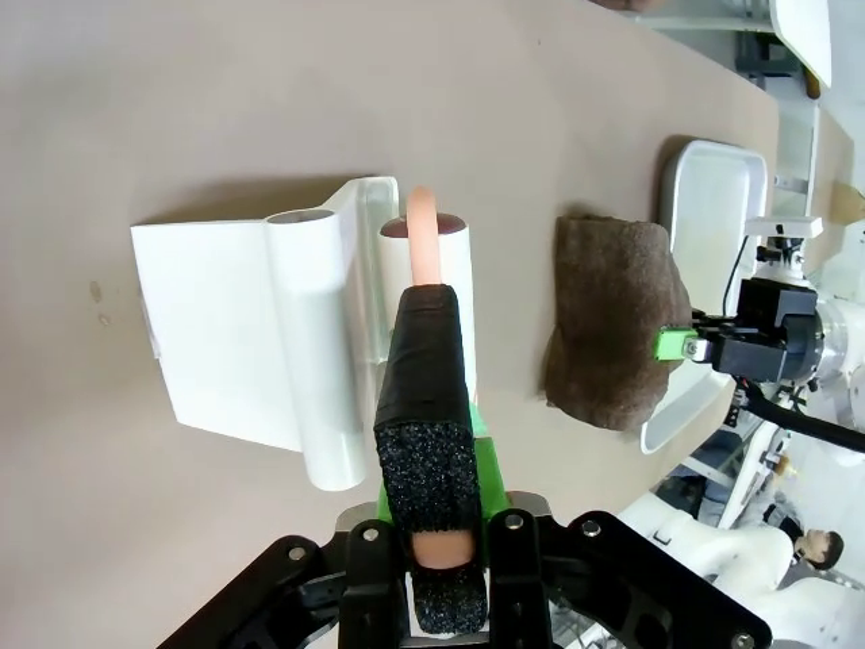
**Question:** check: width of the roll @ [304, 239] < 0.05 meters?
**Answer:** yes

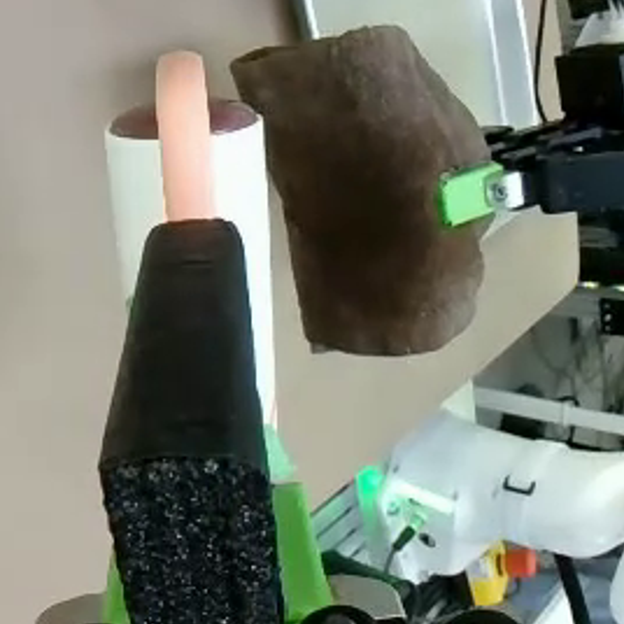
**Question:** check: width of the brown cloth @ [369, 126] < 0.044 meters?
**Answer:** no

